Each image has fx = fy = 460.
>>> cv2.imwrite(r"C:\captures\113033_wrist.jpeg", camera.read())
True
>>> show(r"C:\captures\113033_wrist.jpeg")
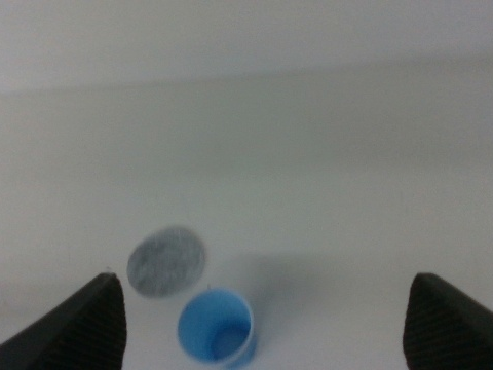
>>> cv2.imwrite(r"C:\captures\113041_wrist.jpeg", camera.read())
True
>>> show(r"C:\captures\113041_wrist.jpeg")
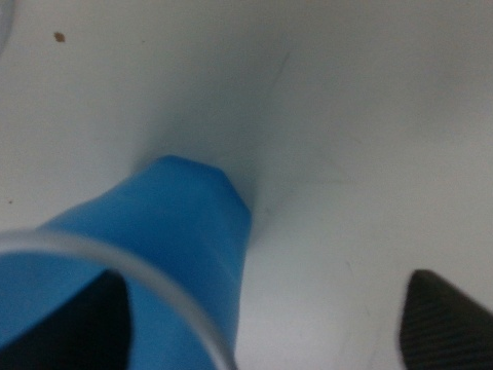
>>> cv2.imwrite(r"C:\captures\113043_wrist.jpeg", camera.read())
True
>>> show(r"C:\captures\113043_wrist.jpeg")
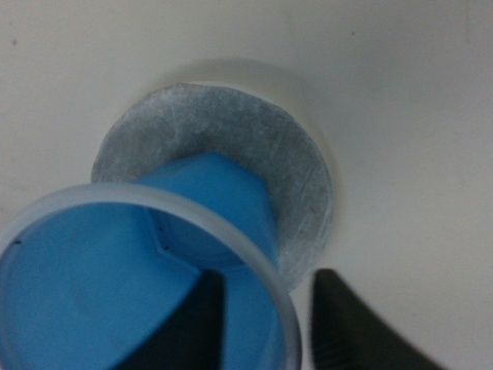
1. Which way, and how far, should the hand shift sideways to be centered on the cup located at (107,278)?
2.1 inches to the left, approximately.
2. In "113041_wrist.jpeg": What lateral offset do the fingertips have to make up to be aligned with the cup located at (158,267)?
1.0 inches to the left or so.
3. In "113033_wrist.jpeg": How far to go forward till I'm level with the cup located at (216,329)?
About 11.3 inches along the axis.
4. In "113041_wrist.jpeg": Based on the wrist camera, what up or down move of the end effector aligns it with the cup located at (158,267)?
You need 0.5 inches up.
